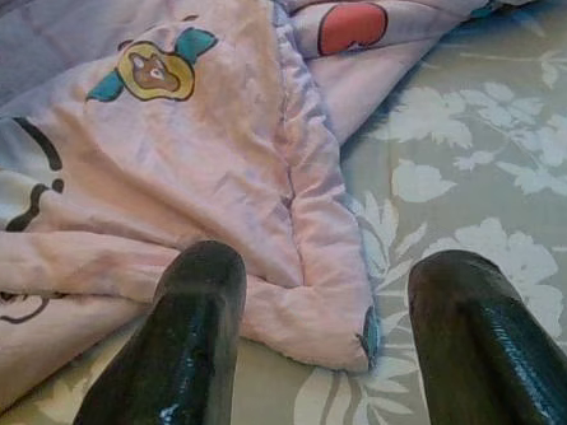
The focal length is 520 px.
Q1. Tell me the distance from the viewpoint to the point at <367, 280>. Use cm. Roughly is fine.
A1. 35 cm.

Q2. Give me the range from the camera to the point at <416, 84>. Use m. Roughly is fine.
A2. 0.51 m.

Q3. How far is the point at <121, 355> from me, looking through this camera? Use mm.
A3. 68 mm.

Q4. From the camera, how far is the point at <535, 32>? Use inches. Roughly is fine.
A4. 22 in.

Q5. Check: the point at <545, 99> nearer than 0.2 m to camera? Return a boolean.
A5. False

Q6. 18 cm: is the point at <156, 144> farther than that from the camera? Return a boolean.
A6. True

